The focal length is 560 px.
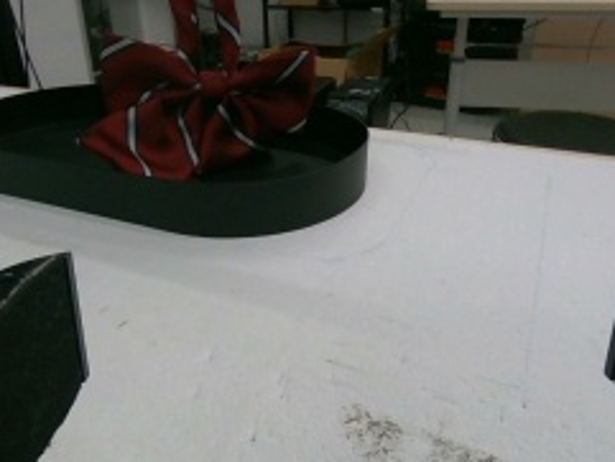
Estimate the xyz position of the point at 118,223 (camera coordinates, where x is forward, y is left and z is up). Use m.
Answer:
(0.295, 0.102, 0.004)

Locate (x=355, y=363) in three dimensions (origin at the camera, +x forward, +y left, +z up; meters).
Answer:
(0.197, -0.017, -0.047)

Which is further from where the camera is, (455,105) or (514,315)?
(455,105)

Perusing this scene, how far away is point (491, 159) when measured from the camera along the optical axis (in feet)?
1.252

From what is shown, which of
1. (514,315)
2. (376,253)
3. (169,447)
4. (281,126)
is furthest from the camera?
(281,126)

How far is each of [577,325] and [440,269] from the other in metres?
0.062

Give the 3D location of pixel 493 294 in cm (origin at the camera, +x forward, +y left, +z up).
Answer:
(23.6, -7.8, -2.7)

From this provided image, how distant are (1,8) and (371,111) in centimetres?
106.8

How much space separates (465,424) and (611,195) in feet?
0.709

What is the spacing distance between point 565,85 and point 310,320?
1.865 meters

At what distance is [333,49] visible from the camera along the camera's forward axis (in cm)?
277.4

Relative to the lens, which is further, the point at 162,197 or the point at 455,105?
the point at 455,105

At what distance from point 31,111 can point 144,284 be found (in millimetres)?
279

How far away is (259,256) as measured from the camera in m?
0.266

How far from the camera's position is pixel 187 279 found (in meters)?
0.246

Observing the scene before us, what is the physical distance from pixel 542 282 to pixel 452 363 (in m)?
0.074

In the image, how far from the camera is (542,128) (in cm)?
119.2

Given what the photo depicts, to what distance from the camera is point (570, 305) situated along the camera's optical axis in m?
0.228

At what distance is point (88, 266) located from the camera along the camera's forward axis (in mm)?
253

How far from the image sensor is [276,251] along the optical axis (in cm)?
27.1

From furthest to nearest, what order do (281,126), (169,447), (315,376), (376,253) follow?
(281,126) → (376,253) → (315,376) → (169,447)

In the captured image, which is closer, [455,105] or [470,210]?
[470,210]

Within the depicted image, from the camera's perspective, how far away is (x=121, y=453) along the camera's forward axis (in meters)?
0.160
